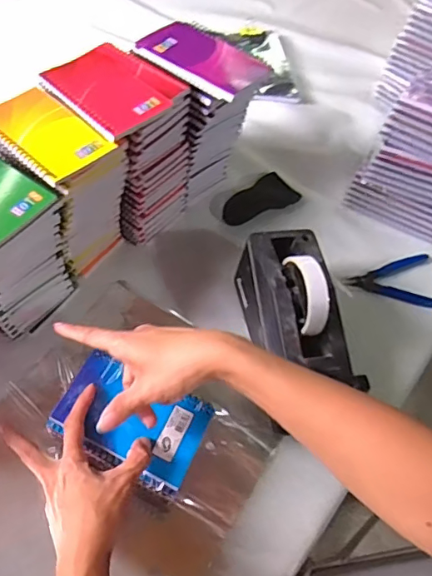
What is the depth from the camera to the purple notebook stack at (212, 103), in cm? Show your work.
Opposite edges: (169, 24), (222, 180)
True span parallel to the image plane ~ 20.9 cm
Span in the image = sqrt((222 - 169)**2 + (180 - 24)**2) = 165 px
Focal length ~ 490 px
Depth = focal length * true span / span in the image = 490 * 20.9 / 165 = 62.1 cm
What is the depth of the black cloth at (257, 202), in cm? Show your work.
Opposite edges: (223, 221), (299, 192)
True span parallel to the image plane ~ 11.4 cm
Span in the image = sqrt((299 - 223)**2 + (221 - 192)**2) = 81 px
Depth = focal length * true span / span in the image = 490 * 11.4 / 81 = 69.0 cm
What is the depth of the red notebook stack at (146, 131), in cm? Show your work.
Opposite edges: (94, 48), (181, 214)
True span parallel to the image plane ~ 22.6 cm
Span in the image = sqrt((181 - 94)**2 + (214 - 48)**2) = 187 px
Depth = focal length * true span / span in the image = 490 * 22.6 / 187 = 59.2 cm
